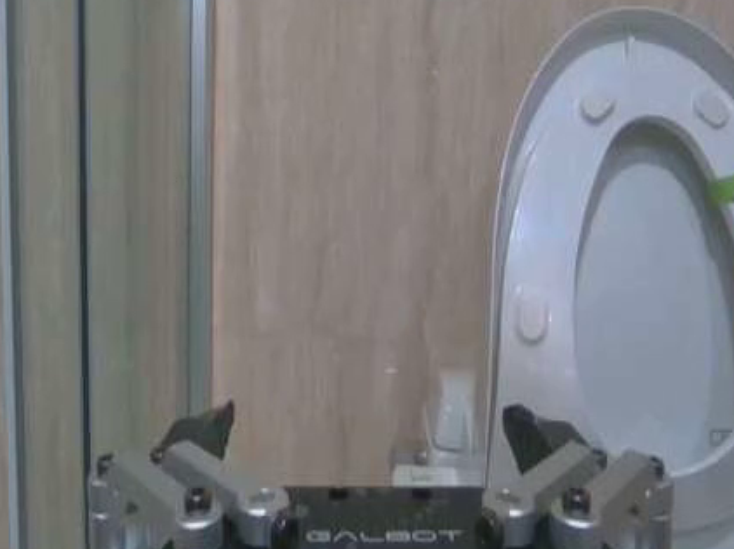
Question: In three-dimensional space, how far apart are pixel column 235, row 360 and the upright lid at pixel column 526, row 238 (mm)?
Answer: 556 millimetres

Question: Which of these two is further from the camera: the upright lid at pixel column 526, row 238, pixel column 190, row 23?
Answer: pixel column 190, row 23

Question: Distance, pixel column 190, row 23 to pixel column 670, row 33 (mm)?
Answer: 688 millimetres

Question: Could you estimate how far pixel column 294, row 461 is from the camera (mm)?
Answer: 997 millimetres

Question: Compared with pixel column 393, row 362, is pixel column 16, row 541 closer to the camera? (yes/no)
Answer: yes

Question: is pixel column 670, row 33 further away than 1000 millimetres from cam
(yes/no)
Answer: no

